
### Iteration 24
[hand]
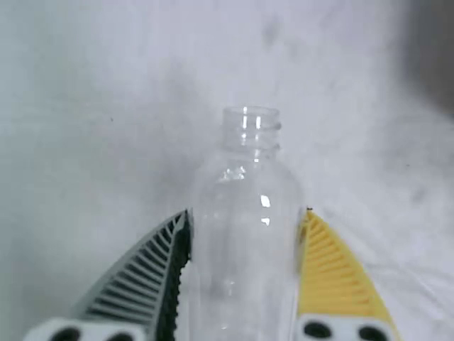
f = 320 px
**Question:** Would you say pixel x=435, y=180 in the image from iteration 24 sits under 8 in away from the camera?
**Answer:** Yep.


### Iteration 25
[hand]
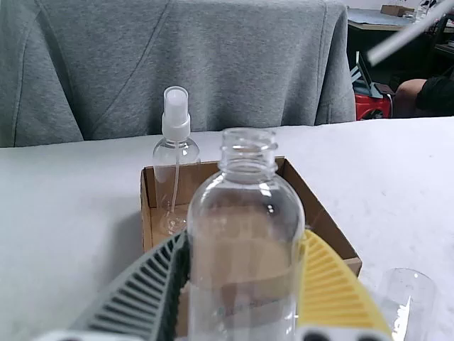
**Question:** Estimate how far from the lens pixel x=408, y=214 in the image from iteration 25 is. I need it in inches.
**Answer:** Around 15.1 in.

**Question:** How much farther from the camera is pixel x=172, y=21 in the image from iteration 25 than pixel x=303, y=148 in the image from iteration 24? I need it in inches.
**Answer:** 10.4 in.

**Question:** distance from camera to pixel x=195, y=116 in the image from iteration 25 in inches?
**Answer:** Around 20.0 in.

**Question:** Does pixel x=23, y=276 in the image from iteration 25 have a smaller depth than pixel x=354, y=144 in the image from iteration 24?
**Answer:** Nope.

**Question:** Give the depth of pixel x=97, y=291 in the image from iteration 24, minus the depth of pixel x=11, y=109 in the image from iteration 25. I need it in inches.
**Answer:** -13.4 in.

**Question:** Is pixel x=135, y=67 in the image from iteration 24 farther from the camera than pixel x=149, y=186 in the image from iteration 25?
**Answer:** Nope.

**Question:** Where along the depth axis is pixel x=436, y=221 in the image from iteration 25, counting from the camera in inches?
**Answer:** Around 14.6 in.

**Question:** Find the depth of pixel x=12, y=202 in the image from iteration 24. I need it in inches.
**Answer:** Around 7.1 in.

